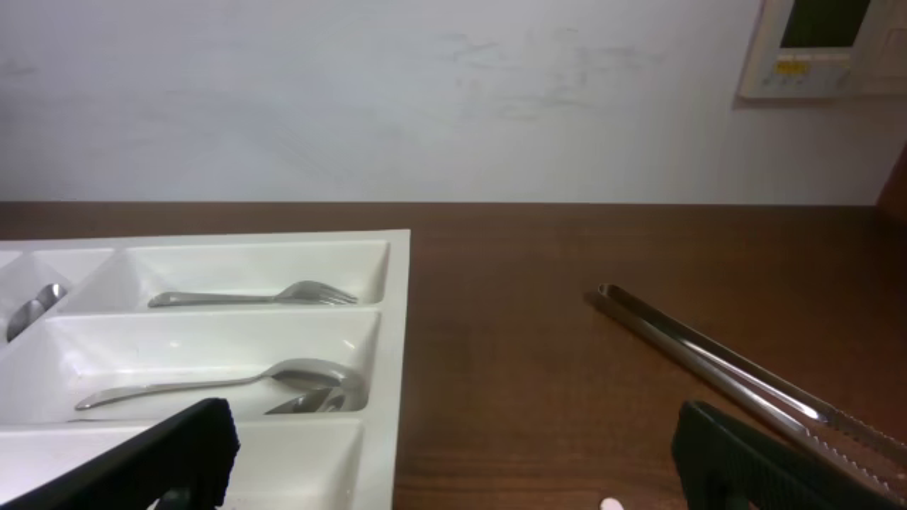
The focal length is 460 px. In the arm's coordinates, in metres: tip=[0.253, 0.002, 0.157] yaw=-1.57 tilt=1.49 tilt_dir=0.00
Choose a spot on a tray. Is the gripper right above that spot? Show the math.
Tray: pixel (105, 342)
Where the gripper would land: below the image
Offset right in the image ≈ -0.254 m
Offset up in the image ≈ 0.193 m
Image right, in the arm's axes = (cos(yaw), sin(yaw)) = (cos(-1.57), sin(-1.57)) = (0.001, -1.000)
Image up, in the arm's axes = (-sin(yaw), cos(yaw)) = (1.000, 0.001)
Move = offset right × image right + offset up × image up = -0.254 × (0.001, -1.000) + 0.193 × (1.000, 0.001) = (0.193, 0.254) m
New position = tip + move = (0.253, 0.002) + (0.193, 0.254) = (0.446, 0.256) m
Length of the move = √(0.193² + 0.254²) = 0.319 m
Lined up (within 0.02 m)? 0.319 ≥ 0.02, so no
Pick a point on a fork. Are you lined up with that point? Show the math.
Fork: pixel (306, 292)
Where the gripper would land: below the image
Offset right in the image ≈ -0.134 m
Offset up in the image ≈ 0.286 m
Image right, in the arm's axes = (cos(yaw), sin(yaw)) = (cos(-1.57), sin(-1.57)) = (0.001, -1.000)
Image up, in the arm's axes = (-sin(yaw), cos(yaw)) = (1.000, 0.001)
Move = offset right × image right + offset up × image up = -0.134 × (0.001, -1.000) + 0.286 × (1.000, 0.001) = (0.286, 0.134) m
New position = tip + move = (0.253, 0.002) + (0.286, 0.134) = (0.539, 0.136) m
Length of the move = √(0.286² + 0.134²) = 0.316 m
Lined up (within 0.02 m)? 0.316 ≥ 0.02, so no
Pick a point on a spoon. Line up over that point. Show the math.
Spoon: pixel (303, 374)
Where the gripper would land: below the image
Offset right in the image ≈ -0.106 m
Offset up in the image ≈ 0.178 m
Image right, in the arm's axes = (cos(yaw), sin(yaw)) = (cos(-1.57), sin(-1.57)) = (0.001, -1.000)
Image up, in the arm's axes = (-sin(yaw), cos(yaw)) = (1.000, 0.001)
Move = offset right × image right + offset up × image up = -0.106 × (0.001, -1.000) + 0.178 × (1.000, 0.001) = (0.178, 0.106) m
New position = tip + move = (0.253, 0.002) + (0.178, 0.106) = (0.431, 0.108) m
Length of the move = √(0.178² + 0.106²) = 0.207 m
Lined up before moving (within 0.02 m)? 0.207 ≥ 0.02, so no
